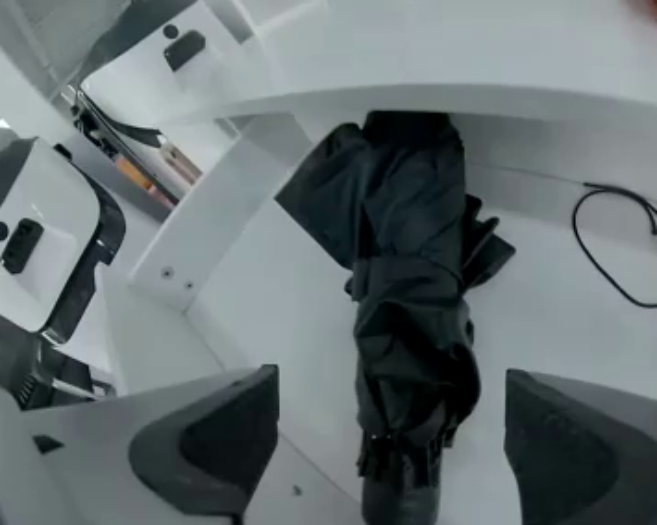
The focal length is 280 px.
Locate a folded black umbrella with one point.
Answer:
[411,296]

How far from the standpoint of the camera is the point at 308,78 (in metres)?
0.180

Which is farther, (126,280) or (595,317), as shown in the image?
(126,280)

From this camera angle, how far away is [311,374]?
0.220m

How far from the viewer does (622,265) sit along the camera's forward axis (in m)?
0.124

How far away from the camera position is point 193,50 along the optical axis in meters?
0.804

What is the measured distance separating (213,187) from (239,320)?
0.156 m

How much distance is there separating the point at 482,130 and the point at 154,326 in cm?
35.5

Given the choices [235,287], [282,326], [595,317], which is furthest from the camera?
[235,287]

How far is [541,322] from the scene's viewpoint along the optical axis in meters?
0.147

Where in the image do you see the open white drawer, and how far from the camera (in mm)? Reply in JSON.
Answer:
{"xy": [254, 296], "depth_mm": 293}

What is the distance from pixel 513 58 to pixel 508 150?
120mm

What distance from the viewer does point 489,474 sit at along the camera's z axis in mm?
128

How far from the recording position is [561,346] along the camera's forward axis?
0.134 m

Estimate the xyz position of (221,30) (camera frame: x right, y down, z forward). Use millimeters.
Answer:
(-443, -848, 844)

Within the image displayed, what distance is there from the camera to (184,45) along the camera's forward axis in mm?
775

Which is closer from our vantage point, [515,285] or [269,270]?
[515,285]

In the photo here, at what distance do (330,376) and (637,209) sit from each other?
0.268 meters

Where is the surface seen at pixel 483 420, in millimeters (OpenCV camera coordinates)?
(91, 100, 144)
